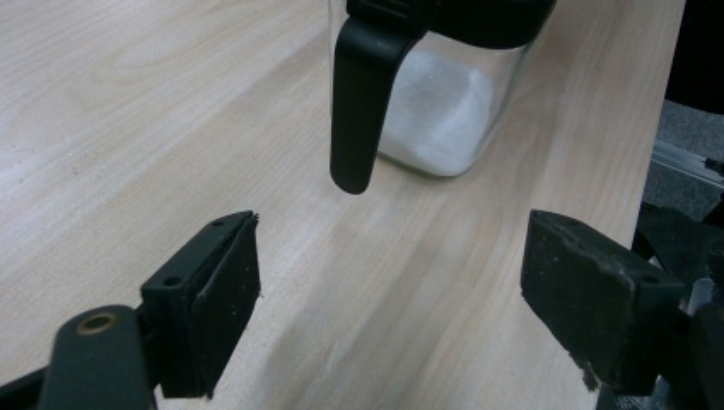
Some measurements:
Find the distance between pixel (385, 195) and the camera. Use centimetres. 16.2 cm
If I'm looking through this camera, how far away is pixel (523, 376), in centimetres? 12.4 cm
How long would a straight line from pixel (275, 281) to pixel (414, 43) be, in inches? 3.7 in
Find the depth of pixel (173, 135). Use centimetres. 17.3 cm
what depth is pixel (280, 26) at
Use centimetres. 22.8 cm
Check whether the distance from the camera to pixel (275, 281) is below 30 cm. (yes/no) yes
